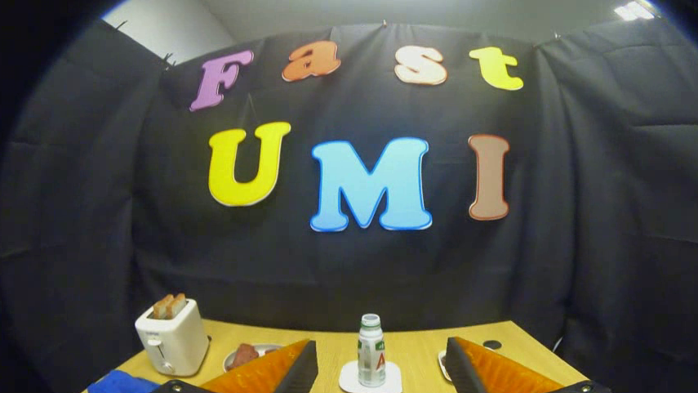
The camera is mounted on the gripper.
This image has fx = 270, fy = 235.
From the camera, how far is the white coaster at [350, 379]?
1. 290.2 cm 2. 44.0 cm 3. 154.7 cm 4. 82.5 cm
2. 44.0 cm

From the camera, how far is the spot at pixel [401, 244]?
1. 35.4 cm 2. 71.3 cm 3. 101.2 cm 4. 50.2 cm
2. 71.3 cm

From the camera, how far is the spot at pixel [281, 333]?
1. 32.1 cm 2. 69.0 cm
2. 69.0 cm

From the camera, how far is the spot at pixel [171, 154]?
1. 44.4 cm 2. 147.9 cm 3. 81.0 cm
3. 81.0 cm

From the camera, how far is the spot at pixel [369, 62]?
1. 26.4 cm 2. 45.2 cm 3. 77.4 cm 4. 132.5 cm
3. 77.4 cm

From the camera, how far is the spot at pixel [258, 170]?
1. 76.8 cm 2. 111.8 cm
1. 76.8 cm

